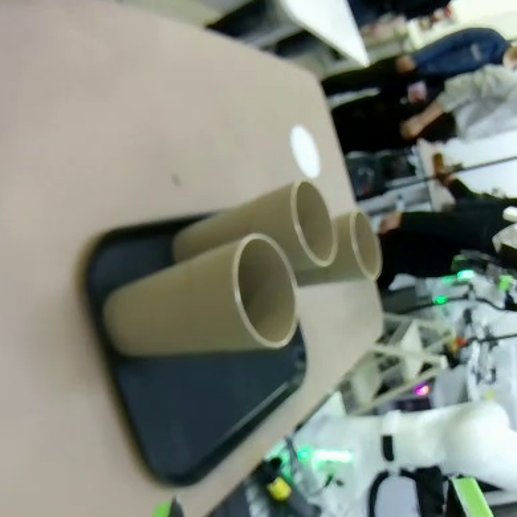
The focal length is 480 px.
Query: From where the camera sits, is the black tray near (190,407) closer or farther than the cup?
[1] closer
[2] farther
Result: 2
Query: Is the width of the cup too great for fingers that open to 10 cm?
[1] No
[2] Yes
Result: 1
Query: To bring the cup over to the black tray near (190,407), does the robot need to move it down or up in the image?
[1] down
[2] up
Result: 1
